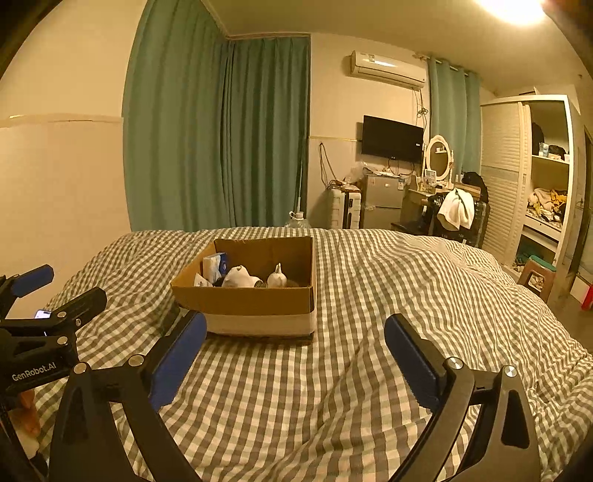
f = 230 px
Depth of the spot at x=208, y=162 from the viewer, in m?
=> 1.90 m
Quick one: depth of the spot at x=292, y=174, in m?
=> 2.34 m
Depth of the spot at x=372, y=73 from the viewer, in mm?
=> 1806 mm
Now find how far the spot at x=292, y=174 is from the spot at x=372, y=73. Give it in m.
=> 1.48 m
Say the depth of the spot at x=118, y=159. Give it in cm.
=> 71 cm
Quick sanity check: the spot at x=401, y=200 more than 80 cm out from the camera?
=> yes
